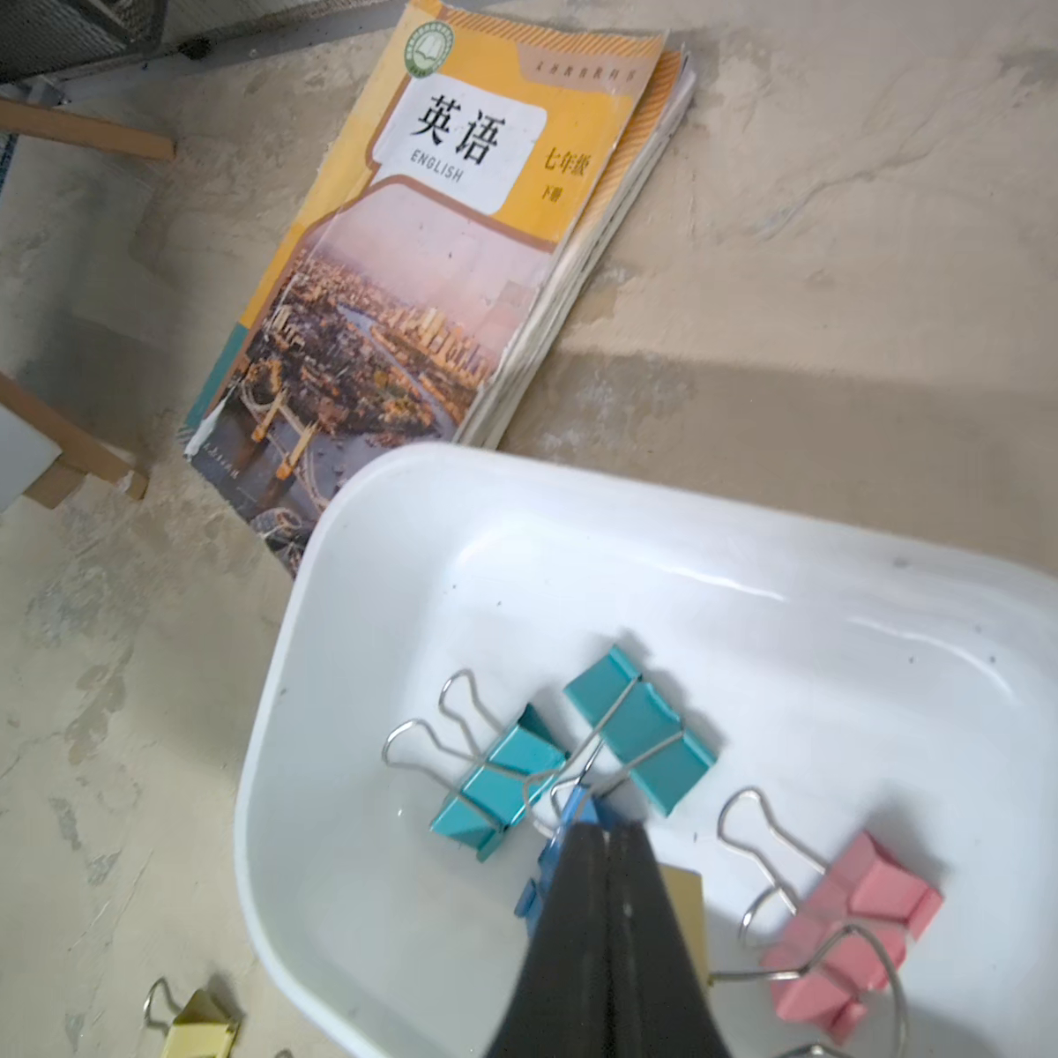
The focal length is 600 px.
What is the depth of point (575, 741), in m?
0.23
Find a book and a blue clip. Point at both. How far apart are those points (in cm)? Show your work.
Book: at (495, 152), depth ≈ 27.6 cm
Blue clip: at (642, 729), depth ≈ 20.7 cm
Gap across the image ≈ 23.6 cm
Depth gap = 27.6 - 20.7 = 6.9 cm
Straight-line distance = sqrt(gap across the image^2 + depth gap^2) = sqrt(23.6^2 + 6.9^2) = 24.6 cm
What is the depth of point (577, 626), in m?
0.23
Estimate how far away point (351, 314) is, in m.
0.29
